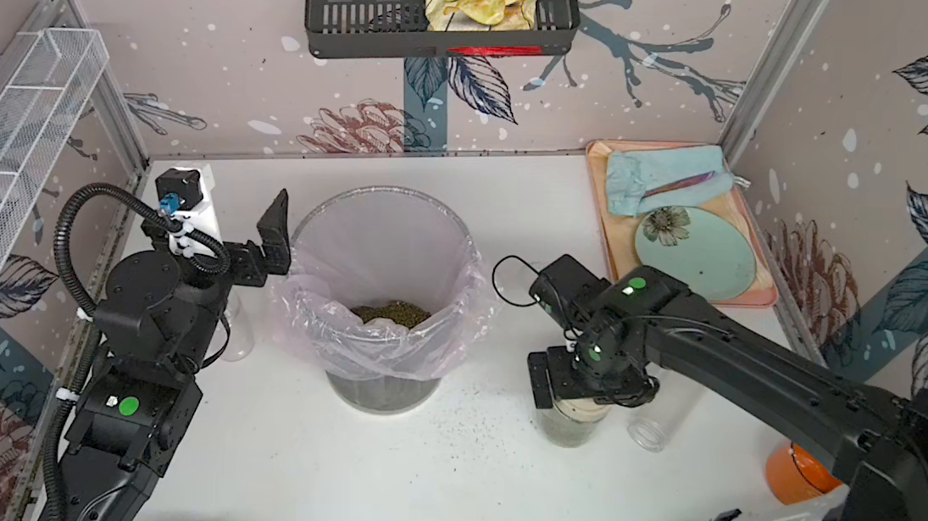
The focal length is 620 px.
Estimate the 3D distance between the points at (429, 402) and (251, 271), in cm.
42.2
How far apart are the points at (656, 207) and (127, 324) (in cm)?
95.1
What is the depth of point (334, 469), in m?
0.846
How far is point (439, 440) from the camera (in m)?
0.874
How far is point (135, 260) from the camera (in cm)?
49.8
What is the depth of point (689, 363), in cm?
54.3
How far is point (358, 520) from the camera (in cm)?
80.4
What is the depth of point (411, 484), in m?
0.839
